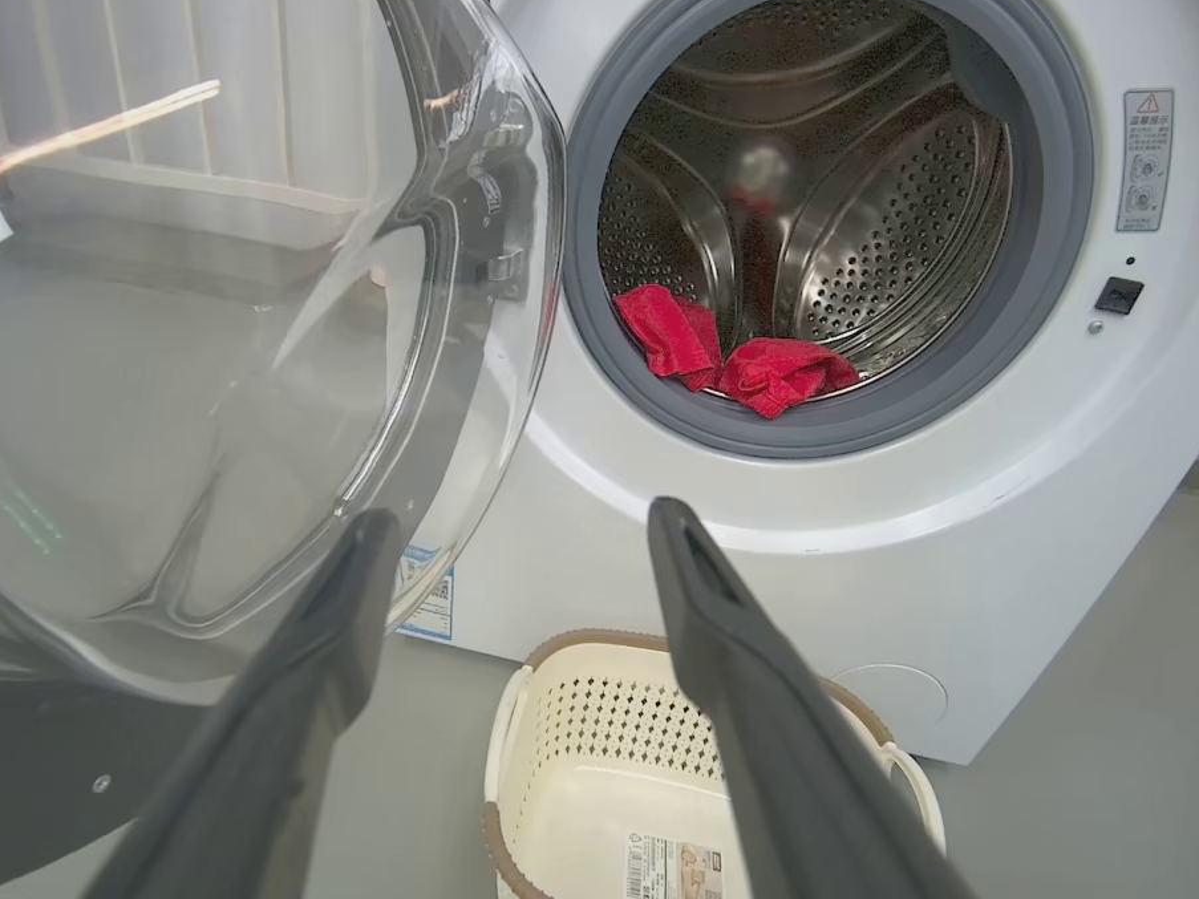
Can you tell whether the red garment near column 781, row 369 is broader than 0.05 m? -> yes
